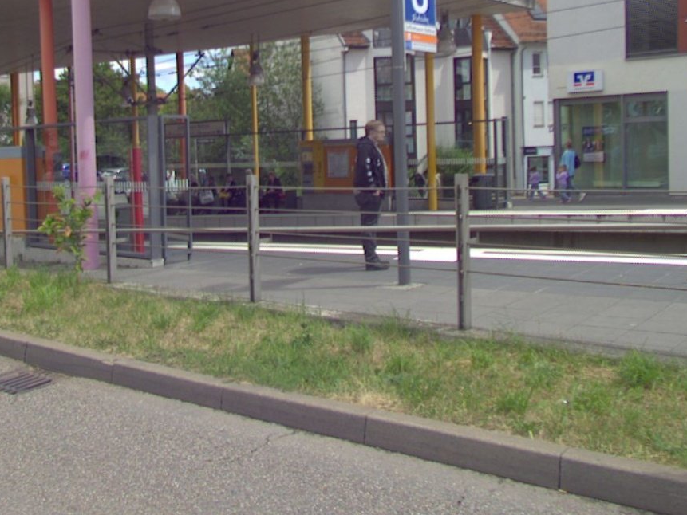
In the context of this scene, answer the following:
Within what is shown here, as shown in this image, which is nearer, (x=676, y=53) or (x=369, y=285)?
(x=369, y=285)

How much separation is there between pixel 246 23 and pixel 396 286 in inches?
552

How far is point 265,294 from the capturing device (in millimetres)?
8886

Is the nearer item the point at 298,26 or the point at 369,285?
the point at 369,285

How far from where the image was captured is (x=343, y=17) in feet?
68.0

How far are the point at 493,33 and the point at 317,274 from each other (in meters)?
38.3

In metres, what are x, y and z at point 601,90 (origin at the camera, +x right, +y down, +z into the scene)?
(7.39, -4.80, 24.38)

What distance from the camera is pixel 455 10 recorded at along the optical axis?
20.5 m

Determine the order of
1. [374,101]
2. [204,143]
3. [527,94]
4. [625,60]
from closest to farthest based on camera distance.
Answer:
[625,60], [204,143], [374,101], [527,94]

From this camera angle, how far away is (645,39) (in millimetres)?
23671

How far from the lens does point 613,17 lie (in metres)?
23.9

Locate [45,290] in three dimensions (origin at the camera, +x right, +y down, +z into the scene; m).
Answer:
(-2.88, 0.33, 7.43)

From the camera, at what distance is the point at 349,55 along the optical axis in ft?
132

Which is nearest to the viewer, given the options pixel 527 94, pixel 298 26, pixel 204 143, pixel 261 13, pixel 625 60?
pixel 261 13

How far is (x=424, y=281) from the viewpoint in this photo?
29.9 feet

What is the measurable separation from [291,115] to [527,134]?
1334 centimetres

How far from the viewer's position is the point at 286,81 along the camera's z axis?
1633 inches

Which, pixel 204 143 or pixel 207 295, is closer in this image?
pixel 207 295

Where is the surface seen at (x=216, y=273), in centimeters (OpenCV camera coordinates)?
(-171, 21, 1060)

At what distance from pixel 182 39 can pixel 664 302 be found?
19329mm

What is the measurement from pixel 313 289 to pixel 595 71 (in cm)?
1809

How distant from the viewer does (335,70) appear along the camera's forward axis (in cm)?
4055

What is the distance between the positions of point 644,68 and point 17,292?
2040 centimetres
